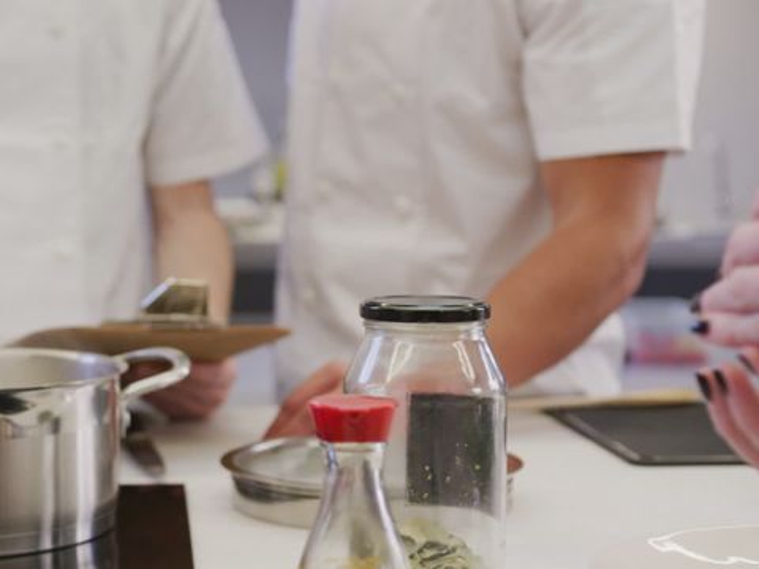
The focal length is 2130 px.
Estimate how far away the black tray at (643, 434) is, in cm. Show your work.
Edges: (544, 410), (743, 463)
Physical size ≈ 16.2 cm
Size in the image = √((743 - 544)² + (463 - 410)²) = 206 px
Depth = focal length × physical size / size in the image = 2130 × 16.2 / 206 = 167.5 cm
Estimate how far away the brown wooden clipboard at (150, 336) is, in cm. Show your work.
Edges: (17, 339), (266, 345)
Physical size ≈ 18.3 cm
Size in the image = √((266 - 17)² + (345 - 339)²) = 249 px
Depth = focal length × physical size / size in the image = 2130 × 18.3 / 249 = 156.5 cm
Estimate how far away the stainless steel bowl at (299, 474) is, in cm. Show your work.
Edges: (222, 467), (523, 467)
Physical size ≈ 19.5 cm
Size in the image = 523 - 222 = 301 px
Depth = focal length × physical size / size in the image = 2130 × 19.5 / 301 = 138.0 cm
